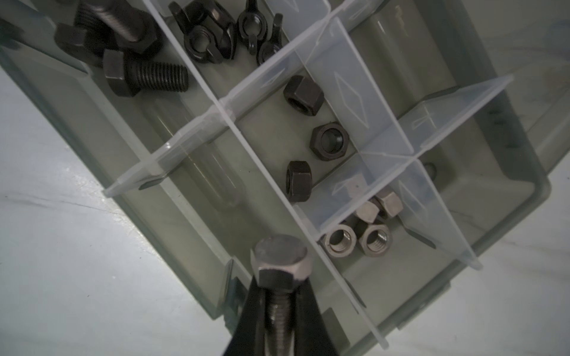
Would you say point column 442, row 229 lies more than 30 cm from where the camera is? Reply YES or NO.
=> NO
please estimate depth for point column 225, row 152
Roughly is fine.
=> 14 cm
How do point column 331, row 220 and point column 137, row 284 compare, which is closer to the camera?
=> point column 331, row 220
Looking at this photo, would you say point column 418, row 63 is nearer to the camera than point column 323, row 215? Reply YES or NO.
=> NO
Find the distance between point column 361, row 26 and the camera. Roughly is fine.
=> 15 cm
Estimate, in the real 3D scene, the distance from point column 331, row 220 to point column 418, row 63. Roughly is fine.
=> 13 cm
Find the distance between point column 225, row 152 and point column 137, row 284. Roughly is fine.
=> 11 cm
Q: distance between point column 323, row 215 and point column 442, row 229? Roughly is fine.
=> 7 cm
